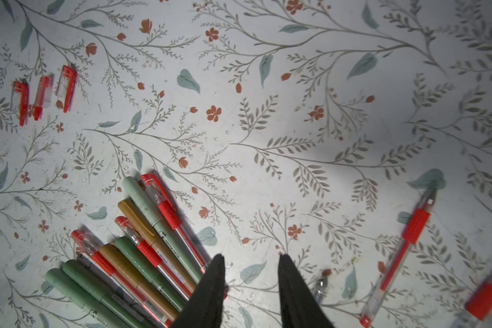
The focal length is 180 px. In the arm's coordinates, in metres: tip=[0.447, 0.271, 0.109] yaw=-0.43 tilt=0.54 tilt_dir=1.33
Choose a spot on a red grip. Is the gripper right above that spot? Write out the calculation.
Red grip: pixel (145, 248)
Spot straight below the gripper: (265, 220)
Offset right in the picture ≈ -0.127 m
Offset up in the picture ≈ -0.030 m
Picture right, in the arm's axes = (cos(yaw), sin(yaw)) = (cos(-0.43), sin(-0.43)) = (0.909, -0.417)
Picture up, in the arm's axes = (-sin(yaw), cos(yaw)) = (0.417, 0.909)
Move = offset right × picture right + offset up × picture up = -0.127 × (0.909, -0.417) + (-0.030) × (0.417, 0.909) = (-0.128, 0.026) m
Target = tip + move = (0.447, 0.271) + (-0.128, 0.026) = (0.319, 0.297) m
Length of the move = √((-0.128)² + 0.026²) = 0.131 m
Lined up (within 0.02 m)? 0.131 ≥ 0.02, so no
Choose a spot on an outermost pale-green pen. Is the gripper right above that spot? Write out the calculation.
Outermost pale-green pen: pixel (143, 202)
Spot straight below the gripper: (265, 220)
Offset right in the picture ≈ -0.131 m
Offset up in the picture ≈ 0.016 m
Picture right, in the arm's axes = (cos(yaw), sin(yaw)) = (cos(-0.43), sin(-0.43)) = (0.909, -0.417)
Picture up, in the arm's axes = (-sin(yaw), cos(yaw)) = (0.417, 0.909)
Move = offset right × picture right + offset up × picture up = -0.131 × (0.909, -0.417) + 0.016 × (0.417, 0.909) = (-0.112, 0.069) m
Target = tip + move = (0.447, 0.271) + (-0.112, 0.069) = (0.335, 0.340) m
Length of the move = √((-0.112)² + 0.069²) = 0.132 m
Lined up (within 0.02 m)? 0.132 ≥ 0.02, so no
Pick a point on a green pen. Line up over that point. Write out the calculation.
Green pen: pixel (73, 269)
Spot straight below the gripper: (265, 220)
Offset right in the picture ≈ -0.215 m
Offset up in the picture ≈ -0.057 m
Picture right, in the arm's axes = (cos(yaw), sin(yaw)) = (cos(-0.43), sin(-0.43)) = (0.909, -0.417)
Picture up, in the arm's axes = (-sin(yaw), cos(yaw)) = (0.417, 0.909)
Move = offset right × picture right + offset up × picture up = -0.215 × (0.909, -0.417) + (-0.057) × (0.417, 0.909) = (-0.219, 0.038) m
Target = tip + move = (0.447, 0.271) + (-0.219, 0.038) = (0.228, 0.309) m
Length of the move = √((-0.219)² + 0.038²) = 0.222 m
Lined up to begin with (within 0.02 m)? 0.222 ≥ 0.02, so no
